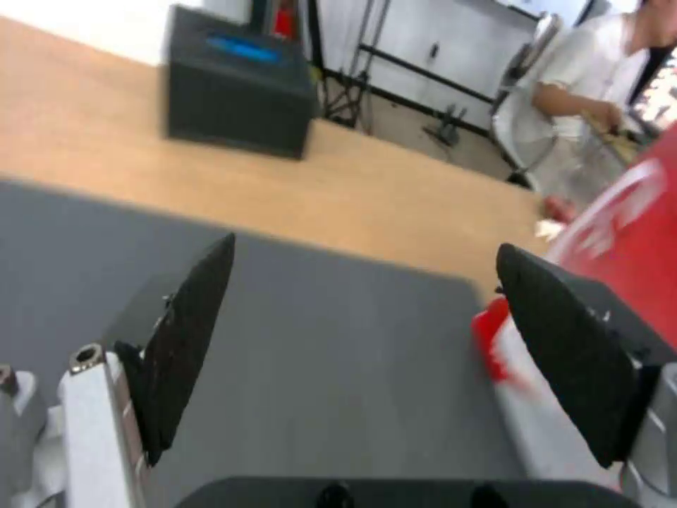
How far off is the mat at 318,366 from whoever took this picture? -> 13.8 inches.
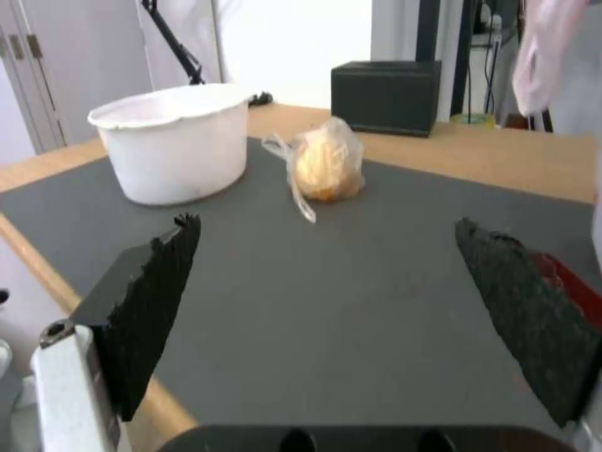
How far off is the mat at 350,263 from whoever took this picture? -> 12.9 inches.
